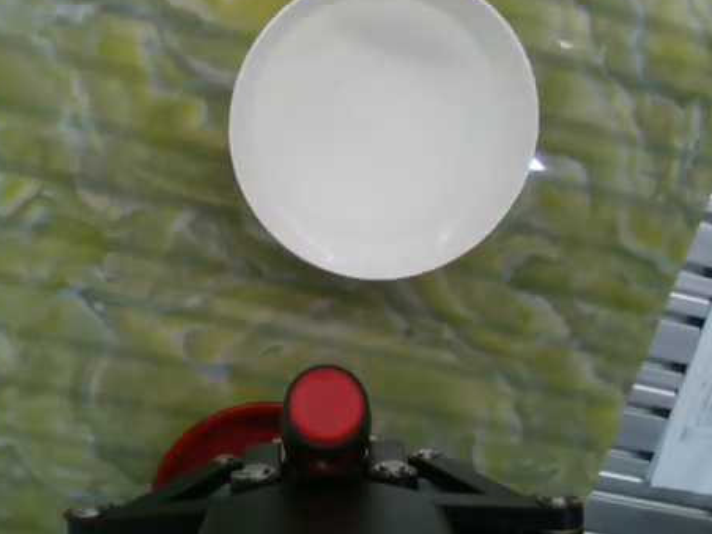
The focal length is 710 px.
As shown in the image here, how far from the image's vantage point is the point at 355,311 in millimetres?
533

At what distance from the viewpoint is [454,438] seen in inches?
22.49

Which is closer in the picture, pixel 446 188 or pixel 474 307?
pixel 446 188

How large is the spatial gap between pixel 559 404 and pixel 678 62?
0.883 feet

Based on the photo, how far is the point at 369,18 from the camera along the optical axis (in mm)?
445

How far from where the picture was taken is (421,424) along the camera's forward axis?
565 mm

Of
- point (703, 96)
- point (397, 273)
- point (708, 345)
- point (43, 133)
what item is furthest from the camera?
point (708, 345)

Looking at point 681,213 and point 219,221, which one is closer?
point 219,221

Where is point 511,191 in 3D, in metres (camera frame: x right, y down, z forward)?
(0.095, -0.046, 0.436)

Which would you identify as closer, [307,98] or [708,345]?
[307,98]

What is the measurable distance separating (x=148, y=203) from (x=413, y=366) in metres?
0.231

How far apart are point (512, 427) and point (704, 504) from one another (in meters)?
0.189

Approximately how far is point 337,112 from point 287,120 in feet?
0.115

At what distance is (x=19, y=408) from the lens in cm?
52.6

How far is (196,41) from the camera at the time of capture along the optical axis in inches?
18.43

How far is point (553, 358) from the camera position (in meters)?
0.561

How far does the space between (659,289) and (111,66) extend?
430mm

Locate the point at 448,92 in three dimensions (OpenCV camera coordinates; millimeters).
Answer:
(61, -115, 468)

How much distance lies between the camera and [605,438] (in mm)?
586

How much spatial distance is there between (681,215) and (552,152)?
11.3 centimetres

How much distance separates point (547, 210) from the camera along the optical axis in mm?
527

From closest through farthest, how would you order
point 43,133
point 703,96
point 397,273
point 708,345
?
1. point 397,273
2. point 43,133
3. point 703,96
4. point 708,345

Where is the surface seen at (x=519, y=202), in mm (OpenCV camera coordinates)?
(119, -47, 523)
